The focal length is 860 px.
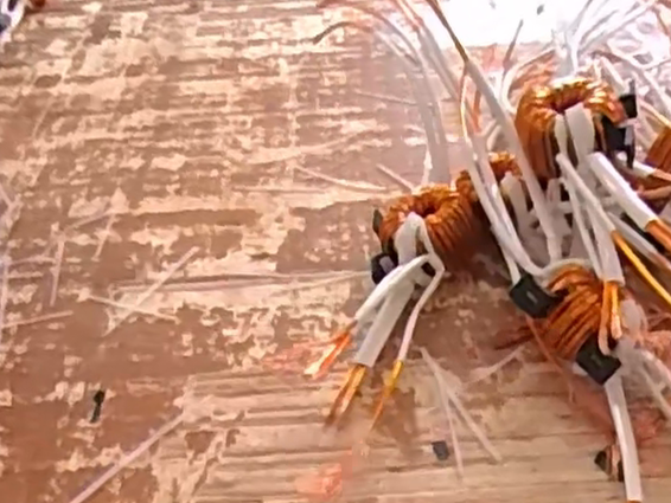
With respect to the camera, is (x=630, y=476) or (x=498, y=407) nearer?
(x=630, y=476)

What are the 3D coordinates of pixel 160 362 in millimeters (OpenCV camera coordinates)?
(-152, 98, 764)

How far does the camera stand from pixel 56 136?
1099 mm

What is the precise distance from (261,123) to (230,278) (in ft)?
1.022

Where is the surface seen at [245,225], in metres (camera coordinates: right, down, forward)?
(-0.093, -0.027, 0.916)

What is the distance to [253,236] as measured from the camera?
0.904m

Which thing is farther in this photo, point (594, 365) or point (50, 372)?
point (50, 372)

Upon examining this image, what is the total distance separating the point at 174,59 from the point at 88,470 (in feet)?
2.390

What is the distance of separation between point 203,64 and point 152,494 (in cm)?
72.6

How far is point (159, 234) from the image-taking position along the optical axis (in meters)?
0.916

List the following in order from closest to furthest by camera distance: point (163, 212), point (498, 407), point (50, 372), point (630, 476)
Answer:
1. point (630, 476)
2. point (498, 407)
3. point (50, 372)
4. point (163, 212)

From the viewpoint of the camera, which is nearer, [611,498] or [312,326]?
[611,498]

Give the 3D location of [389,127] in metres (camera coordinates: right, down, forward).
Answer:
(0.067, -0.152, 1.062)

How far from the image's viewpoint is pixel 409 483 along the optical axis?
64.2 cm

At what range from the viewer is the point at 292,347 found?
76.2cm

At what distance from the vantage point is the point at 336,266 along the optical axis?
2.794ft

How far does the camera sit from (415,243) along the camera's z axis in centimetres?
78.8

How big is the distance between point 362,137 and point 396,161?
3.09 inches

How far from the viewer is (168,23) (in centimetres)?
134.7

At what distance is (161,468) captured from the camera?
0.668 m

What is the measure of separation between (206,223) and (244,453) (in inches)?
12.71

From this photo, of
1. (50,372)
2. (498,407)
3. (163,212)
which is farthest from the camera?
(163,212)

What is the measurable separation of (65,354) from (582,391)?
0.452 metres
